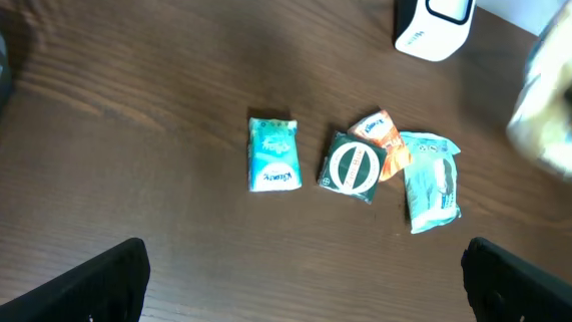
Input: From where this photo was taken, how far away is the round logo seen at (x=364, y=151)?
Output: ~360 mm
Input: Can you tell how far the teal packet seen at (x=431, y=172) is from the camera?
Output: ~393 mm
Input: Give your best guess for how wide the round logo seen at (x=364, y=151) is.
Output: ~55 mm
